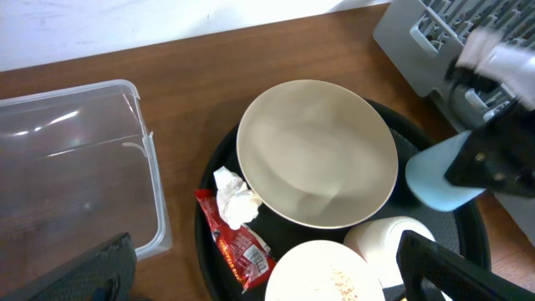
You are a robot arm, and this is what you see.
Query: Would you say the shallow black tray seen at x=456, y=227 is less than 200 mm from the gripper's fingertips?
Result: no
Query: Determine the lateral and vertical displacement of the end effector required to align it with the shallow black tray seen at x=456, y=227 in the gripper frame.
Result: 252 mm to the right / 178 mm down
